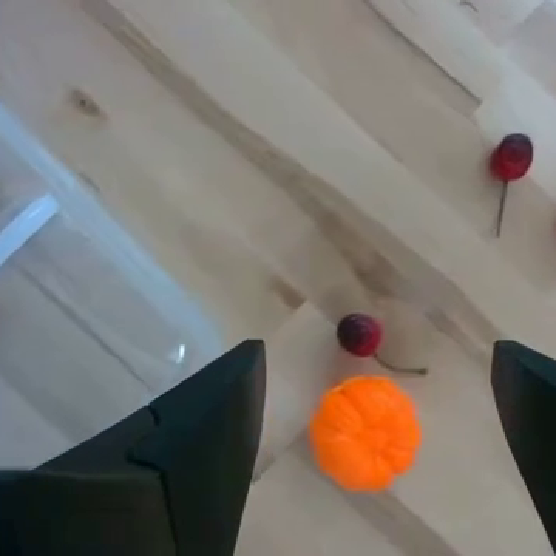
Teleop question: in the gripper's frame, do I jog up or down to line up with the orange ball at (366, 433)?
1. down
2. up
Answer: 1
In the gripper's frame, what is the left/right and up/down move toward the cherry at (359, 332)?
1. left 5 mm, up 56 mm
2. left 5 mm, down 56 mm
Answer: 2
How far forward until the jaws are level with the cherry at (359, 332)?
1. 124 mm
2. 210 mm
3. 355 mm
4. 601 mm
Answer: 1
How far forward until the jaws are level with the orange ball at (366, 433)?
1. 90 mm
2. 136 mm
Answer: 1
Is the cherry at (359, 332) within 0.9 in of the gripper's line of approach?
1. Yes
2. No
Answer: 2
